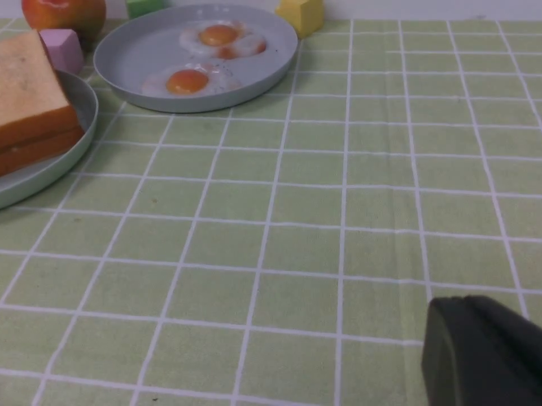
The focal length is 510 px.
What's the z-distance of the surface at <213, 332> from the camera in m? Number only. 0.271
What's the z-distance of the surface at <393, 369> from the camera in m? Number only. 0.251
What's the z-distance of the surface at <180, 297> from the camera in m? Number only. 0.289
What's the z-distance of the surface at <94, 190> from the camera in m? Number only. 0.362
What's the z-distance of the surface at <135, 155> from the camera in m? Number only. 0.389
